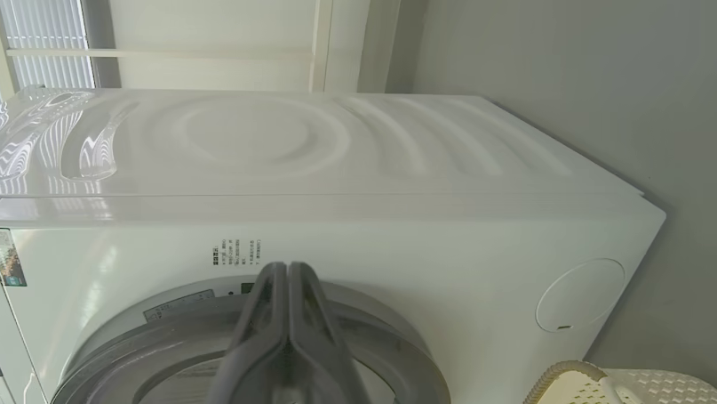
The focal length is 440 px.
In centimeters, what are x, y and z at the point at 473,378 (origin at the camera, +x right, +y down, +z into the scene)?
(13.9, 21.9, 55.5)

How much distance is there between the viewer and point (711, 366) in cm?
49.4

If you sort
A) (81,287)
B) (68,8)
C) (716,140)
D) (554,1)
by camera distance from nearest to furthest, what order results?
(81,287), (716,140), (554,1), (68,8)

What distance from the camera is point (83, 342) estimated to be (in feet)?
1.336

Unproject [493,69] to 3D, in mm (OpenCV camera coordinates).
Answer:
(249, -250, 914)

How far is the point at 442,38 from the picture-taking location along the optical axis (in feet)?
3.661

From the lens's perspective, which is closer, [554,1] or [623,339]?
[623,339]

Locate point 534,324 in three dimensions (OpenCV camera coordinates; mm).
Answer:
(198, 142, 532)

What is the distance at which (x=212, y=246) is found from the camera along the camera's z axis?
1.292 feet

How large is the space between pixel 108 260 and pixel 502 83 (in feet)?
2.490

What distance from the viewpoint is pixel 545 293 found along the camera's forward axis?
1.683 ft

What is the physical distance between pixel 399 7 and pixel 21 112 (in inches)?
35.32

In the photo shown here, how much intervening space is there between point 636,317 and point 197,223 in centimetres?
53.5

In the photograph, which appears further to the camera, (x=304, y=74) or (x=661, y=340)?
(x=304, y=74)

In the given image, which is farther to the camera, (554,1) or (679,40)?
(554,1)

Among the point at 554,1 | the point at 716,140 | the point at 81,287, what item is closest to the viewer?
the point at 81,287

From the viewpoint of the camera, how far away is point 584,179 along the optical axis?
1.904ft

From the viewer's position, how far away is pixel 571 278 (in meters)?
0.513

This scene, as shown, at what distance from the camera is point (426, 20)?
118.0 centimetres

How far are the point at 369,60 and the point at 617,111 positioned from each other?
31.23 inches

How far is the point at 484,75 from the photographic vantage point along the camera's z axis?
0.942 metres

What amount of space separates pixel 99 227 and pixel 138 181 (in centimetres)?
9.4

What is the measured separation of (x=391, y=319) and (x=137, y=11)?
1061 mm
